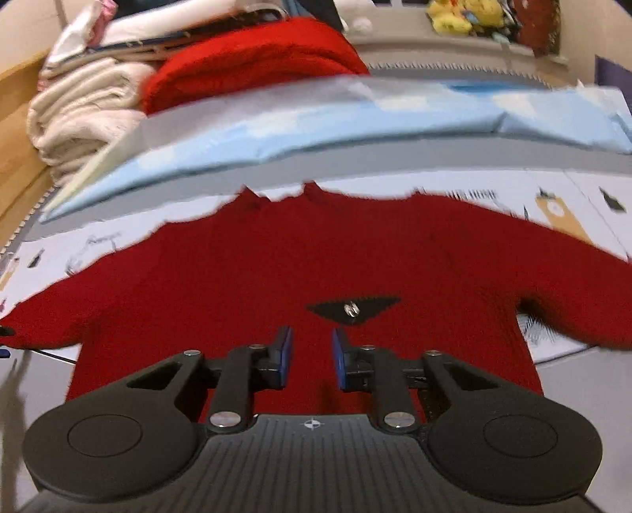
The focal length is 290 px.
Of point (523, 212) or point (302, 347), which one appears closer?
point (302, 347)

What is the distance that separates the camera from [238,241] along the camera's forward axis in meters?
0.354

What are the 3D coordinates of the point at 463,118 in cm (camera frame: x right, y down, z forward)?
(29.2, -28.9, 47.3)

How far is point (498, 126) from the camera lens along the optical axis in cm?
45.6

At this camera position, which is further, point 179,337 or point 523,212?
point 523,212

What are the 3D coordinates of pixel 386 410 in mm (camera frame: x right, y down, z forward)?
(17, 33, 61)

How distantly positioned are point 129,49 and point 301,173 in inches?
26.85

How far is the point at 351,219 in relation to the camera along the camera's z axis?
34.5 cm

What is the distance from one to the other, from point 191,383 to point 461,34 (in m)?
1.307

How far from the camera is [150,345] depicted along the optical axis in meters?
0.276

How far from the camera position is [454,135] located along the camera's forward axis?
0.479 meters

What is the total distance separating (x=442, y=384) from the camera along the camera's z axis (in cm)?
7.1

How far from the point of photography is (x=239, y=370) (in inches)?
3.18

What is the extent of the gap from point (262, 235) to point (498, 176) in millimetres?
362

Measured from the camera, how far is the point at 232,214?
0.390 metres

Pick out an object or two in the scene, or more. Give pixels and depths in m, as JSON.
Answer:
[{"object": "light blue pillow", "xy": [316, 126], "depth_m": 0.554}, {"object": "bright red blanket", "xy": [252, 66], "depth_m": 0.533}, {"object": "black triangular badge", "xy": [353, 310], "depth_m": 0.268}, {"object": "small dark red knit sweater", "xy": [316, 268], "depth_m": 0.307}]

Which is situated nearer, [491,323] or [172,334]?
[491,323]

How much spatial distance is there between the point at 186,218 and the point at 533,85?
121.3 cm
